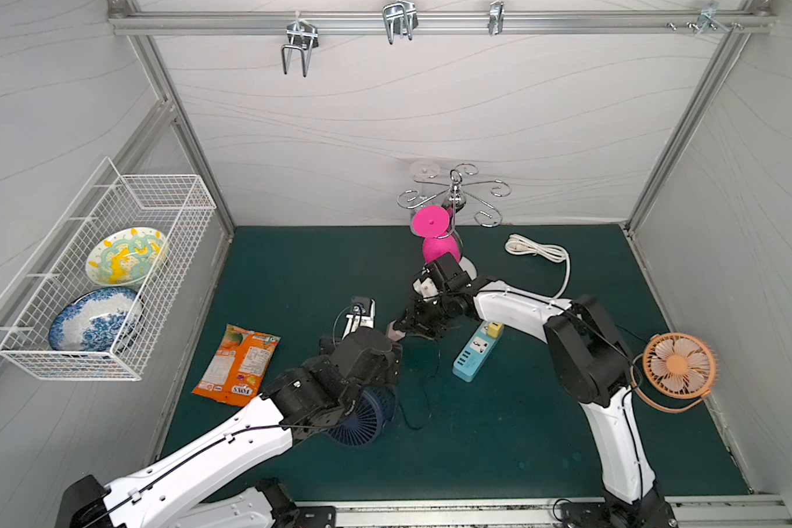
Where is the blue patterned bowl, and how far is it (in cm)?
(98, 319), 64.2 cm
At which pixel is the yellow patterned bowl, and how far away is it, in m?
(125, 257), 0.716 m
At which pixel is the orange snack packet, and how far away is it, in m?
(240, 361), 0.935 m
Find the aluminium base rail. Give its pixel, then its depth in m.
(365, 527), 0.764 m
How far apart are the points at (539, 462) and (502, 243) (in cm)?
56.4
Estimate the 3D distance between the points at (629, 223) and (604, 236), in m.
0.105
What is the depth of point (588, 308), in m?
0.597
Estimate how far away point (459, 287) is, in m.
0.784
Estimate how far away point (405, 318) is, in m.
0.923
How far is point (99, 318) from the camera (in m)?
0.642
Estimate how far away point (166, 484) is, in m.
0.432
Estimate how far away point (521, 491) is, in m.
0.794
